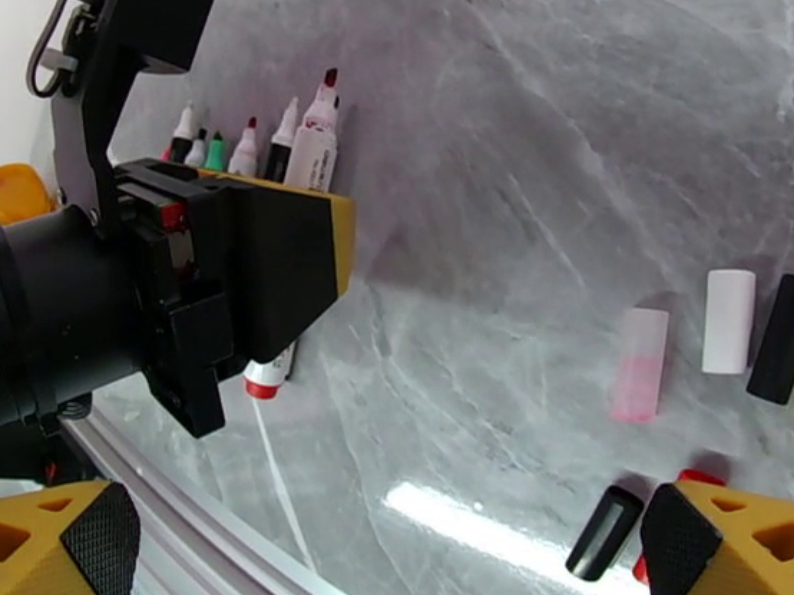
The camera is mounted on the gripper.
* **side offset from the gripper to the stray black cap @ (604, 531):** Right by 7 cm.
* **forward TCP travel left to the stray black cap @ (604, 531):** 5 cm.
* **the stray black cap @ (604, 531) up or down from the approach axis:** Down.
